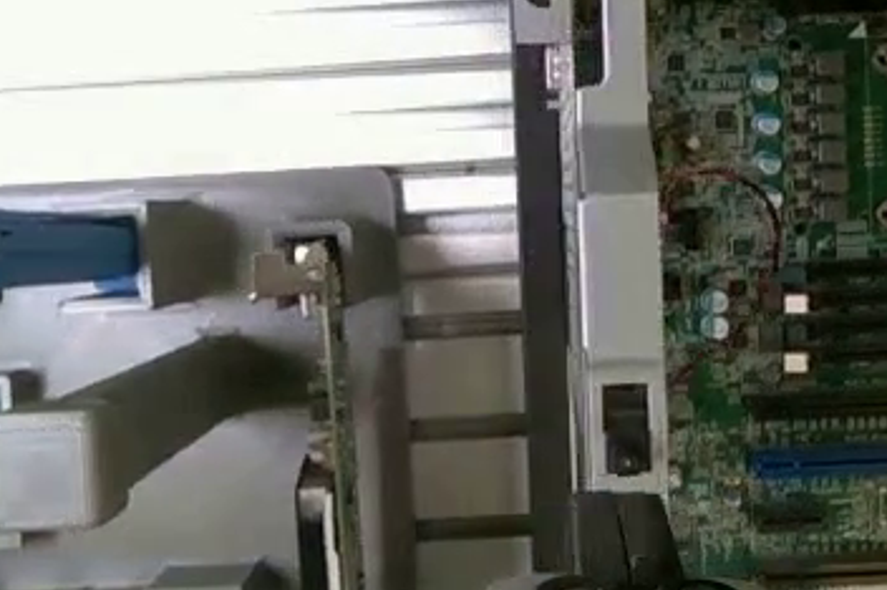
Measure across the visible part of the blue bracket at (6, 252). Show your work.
True span ≈ 2.0 cm
Opposite edges: (6, 213), (6, 288)
Span in pixels = 288 − 213 = 75 px
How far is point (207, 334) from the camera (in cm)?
36.5
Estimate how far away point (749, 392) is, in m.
0.366
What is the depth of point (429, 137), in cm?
37.0
